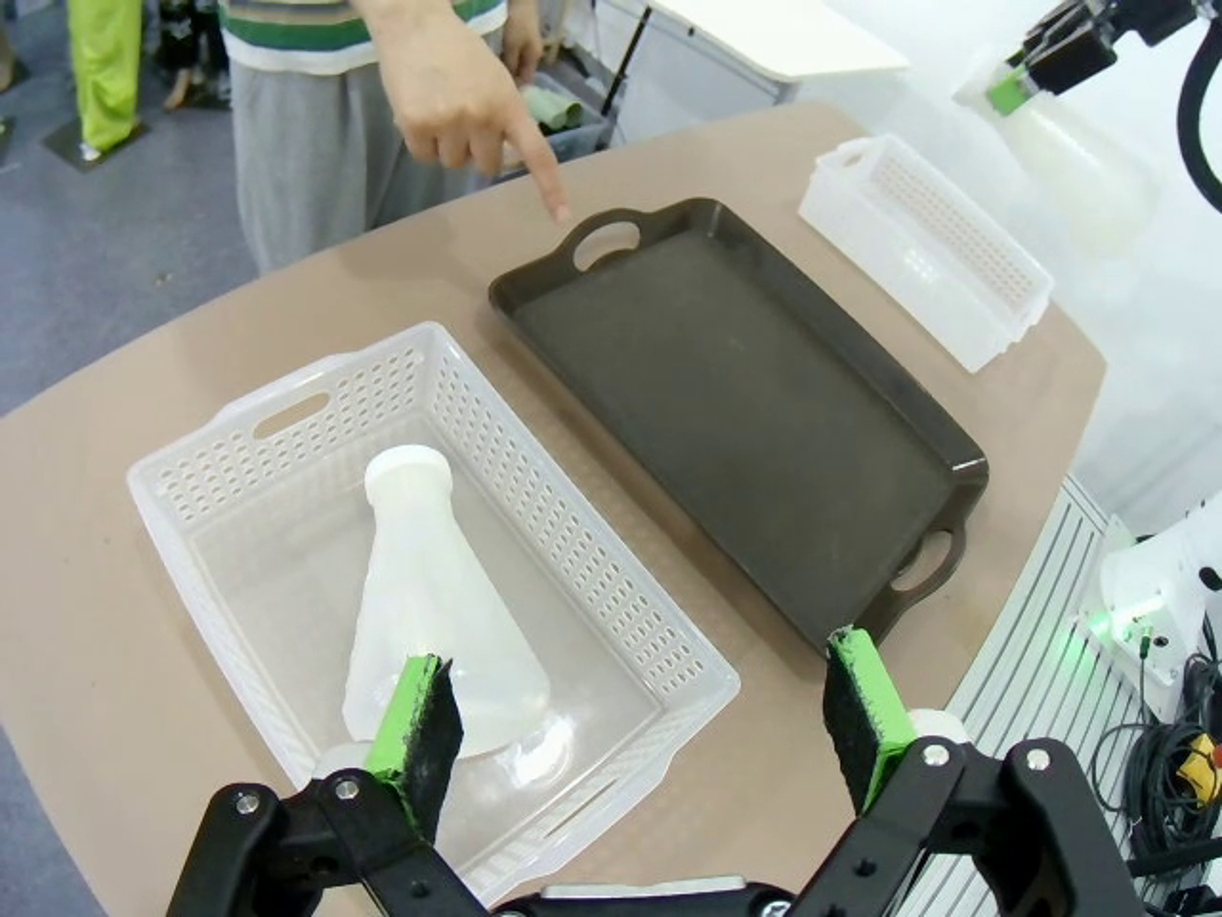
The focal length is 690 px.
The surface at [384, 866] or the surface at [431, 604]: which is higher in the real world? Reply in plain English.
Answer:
The surface at [384, 866] is higher.
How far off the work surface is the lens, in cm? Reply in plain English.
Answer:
The camera is at 40.5 cm.
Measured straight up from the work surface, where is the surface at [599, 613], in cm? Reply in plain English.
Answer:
It's 1.5 cm up.
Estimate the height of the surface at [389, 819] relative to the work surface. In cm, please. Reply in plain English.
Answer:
It's 30.2 cm up.
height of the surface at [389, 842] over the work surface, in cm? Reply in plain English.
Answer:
It's 30.5 cm up.
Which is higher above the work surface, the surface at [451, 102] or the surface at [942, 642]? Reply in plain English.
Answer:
The surface at [451, 102] is higher.
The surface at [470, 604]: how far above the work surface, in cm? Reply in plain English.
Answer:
Its height is 6.3 cm.
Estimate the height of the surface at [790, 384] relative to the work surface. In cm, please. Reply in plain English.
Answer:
It's 0.0 cm up.
